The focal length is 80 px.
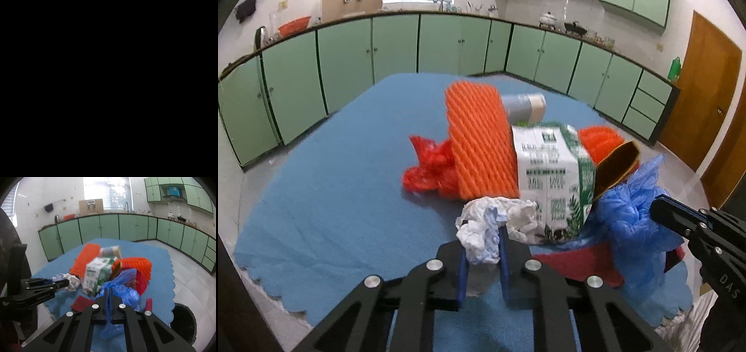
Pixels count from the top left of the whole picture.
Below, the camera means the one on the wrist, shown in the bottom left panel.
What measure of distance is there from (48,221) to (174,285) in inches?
95.84

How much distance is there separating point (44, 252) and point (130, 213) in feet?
7.182

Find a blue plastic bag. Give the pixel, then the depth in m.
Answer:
(124, 292), 0.121 m

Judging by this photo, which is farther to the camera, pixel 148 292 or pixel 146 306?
pixel 148 292

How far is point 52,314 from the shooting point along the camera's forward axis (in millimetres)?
158

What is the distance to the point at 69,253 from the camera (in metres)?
0.472

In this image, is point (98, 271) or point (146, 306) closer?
point (146, 306)

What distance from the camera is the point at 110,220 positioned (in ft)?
5.201

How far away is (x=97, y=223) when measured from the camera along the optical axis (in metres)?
1.539

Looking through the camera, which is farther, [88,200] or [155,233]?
[155,233]

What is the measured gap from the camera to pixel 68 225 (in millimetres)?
1305

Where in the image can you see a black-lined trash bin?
(183, 322)

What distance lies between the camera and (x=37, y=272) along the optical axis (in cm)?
33.0

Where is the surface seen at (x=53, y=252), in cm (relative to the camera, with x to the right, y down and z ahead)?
(-115.9, -34.0, 144.8)

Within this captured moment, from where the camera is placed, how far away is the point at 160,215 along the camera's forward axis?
6.963 feet

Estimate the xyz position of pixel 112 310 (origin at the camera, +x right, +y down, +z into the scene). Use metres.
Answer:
(0.004, 0.042, 0.076)

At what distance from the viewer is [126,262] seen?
0.200 m

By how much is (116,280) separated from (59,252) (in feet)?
5.744

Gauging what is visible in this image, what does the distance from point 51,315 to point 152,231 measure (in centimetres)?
273.9
